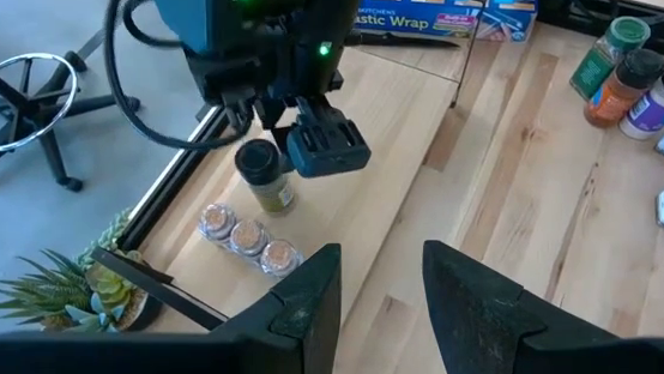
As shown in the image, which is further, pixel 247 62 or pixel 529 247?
pixel 529 247

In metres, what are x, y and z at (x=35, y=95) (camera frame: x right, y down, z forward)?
(-1.138, -0.352, 1.515)

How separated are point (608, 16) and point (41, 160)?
1890 mm

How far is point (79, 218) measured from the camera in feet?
4.760

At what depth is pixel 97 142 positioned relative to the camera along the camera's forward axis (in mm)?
1594

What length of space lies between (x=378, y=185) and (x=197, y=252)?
0.230 m

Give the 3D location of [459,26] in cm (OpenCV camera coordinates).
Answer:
(20.1, -25.1, 60.4)

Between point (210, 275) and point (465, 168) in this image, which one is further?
point (465, 168)

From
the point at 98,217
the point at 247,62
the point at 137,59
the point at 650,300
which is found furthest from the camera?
the point at 137,59

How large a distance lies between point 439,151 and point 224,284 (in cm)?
32.8

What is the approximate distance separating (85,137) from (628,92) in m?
1.794

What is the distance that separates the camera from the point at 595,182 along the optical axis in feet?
1.618

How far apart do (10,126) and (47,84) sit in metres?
0.223

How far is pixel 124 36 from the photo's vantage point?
185.6 centimetres

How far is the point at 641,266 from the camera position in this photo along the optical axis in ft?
1.449

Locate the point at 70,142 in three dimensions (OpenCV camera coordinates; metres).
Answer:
(-1.069, -0.183, 1.609)

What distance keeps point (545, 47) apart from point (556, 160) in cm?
20.5

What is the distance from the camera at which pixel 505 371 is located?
0.198 ft

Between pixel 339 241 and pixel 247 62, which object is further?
pixel 339 241

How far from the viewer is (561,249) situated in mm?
460

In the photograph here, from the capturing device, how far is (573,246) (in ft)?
1.512

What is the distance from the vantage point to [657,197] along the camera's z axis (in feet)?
1.551

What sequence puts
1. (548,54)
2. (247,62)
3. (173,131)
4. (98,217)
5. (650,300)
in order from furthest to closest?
1. (173,131)
2. (98,217)
3. (548,54)
4. (650,300)
5. (247,62)
